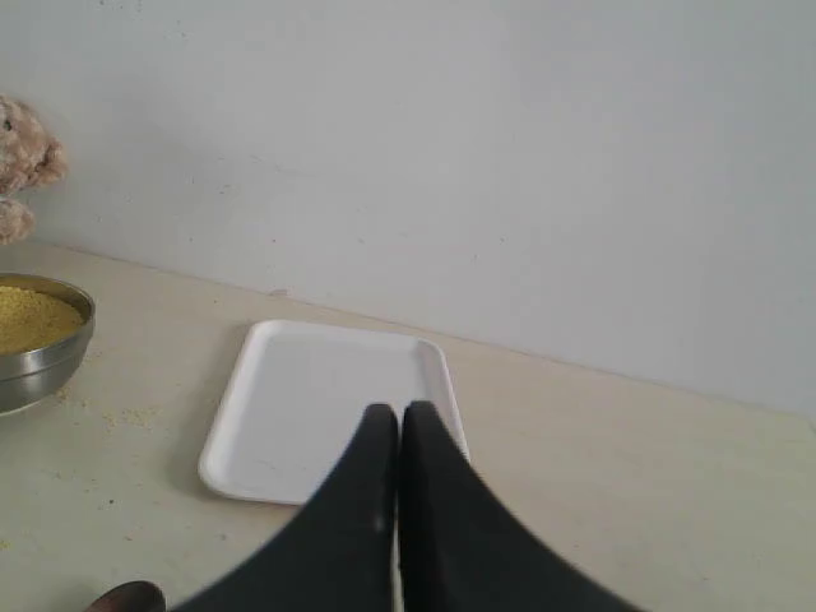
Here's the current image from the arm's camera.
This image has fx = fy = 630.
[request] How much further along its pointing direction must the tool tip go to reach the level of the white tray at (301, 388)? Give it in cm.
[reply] 38.4 centimetres.
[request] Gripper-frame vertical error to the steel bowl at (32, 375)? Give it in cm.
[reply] Down: 14.0 centimetres.
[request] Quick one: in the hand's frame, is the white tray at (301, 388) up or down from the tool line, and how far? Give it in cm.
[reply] Down: 21.1 centimetres.
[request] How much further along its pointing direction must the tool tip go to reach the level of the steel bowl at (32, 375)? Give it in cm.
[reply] 28.4 centimetres.
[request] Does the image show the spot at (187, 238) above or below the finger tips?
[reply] Above.
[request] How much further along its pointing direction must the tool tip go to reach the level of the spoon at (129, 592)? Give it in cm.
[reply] 14.3 centimetres.
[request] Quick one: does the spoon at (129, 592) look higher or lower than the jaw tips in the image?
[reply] Lower.
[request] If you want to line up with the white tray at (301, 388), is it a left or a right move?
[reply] Left.
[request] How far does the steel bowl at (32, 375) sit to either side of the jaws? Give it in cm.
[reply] Left: 25.0 centimetres.
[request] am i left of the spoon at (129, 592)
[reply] No.
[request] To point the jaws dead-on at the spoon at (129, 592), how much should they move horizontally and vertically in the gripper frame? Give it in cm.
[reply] Left: 13.6 centimetres, then down: 18.6 centimetres.
